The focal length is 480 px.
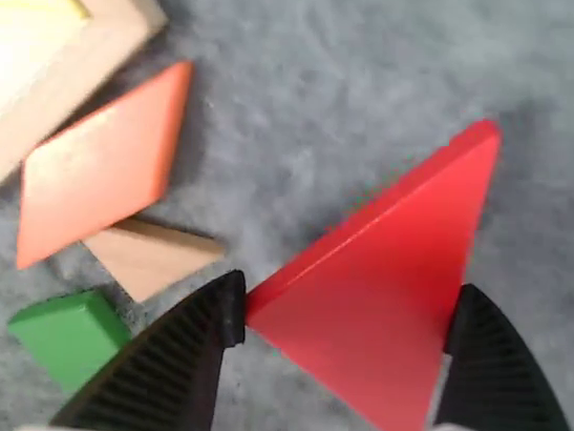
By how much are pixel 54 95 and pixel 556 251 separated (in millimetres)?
137

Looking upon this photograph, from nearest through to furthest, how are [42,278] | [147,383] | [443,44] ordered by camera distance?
1. [147,383]
2. [443,44]
3. [42,278]

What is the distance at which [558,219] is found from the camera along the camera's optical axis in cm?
12.7

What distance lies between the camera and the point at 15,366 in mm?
189

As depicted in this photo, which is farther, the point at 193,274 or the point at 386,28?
the point at 193,274

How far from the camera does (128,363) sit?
0.296 feet

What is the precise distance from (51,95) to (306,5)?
6.5 cm

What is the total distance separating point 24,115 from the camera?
0.120 metres

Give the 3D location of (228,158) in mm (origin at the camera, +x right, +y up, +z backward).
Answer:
(-16, 16, -130)

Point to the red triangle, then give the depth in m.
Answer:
(377, 287), 0.116 m

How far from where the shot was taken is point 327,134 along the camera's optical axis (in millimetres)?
122

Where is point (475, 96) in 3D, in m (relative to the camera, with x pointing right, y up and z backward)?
(0.044, 0.028, -0.113)

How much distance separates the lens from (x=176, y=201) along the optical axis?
140 mm

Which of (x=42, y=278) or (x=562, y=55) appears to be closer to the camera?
(x=562, y=55)

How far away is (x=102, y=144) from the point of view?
12.2 cm

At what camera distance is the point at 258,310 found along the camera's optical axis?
11.8 centimetres

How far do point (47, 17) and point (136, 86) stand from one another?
0.024 m
